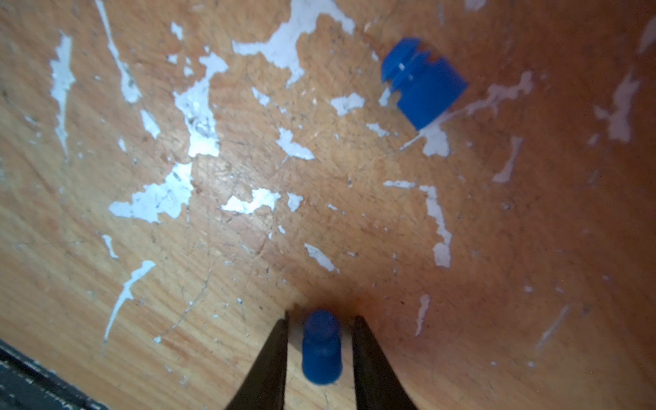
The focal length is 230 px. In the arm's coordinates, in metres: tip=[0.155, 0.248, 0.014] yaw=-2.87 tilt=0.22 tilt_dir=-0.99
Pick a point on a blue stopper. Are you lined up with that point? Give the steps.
Blue stopper: at (322, 342)
Going straight down, the gripper lands at: (322, 330)
Gap right in the picture ~ 0.000 m
Gap up in the picture ~ 0.004 m
Picture right, in the arm's axes = (cos(yaw), sin(yaw)) = (cos(-2.87), sin(-2.87)) = (-0.963, -0.268)
Picture up, in the arm's axes = (-sin(yaw), cos(yaw)) = (0.268, -0.963)
Move = gap right * picture right + gap up * picture up = 0.000 * (-0.963, -0.268) + 0.004 * (0.268, -0.963) = (0.001, -0.004) m
Target = tip + move = (0.155, 0.248) + (0.001, -0.004) = (0.156, 0.244) m
Distance to move = sqrt(0.001**2 + (-0.004)**2) = 0.004 m
Lined up (within 0.02 m)? 0.004 < 0.02, so yes
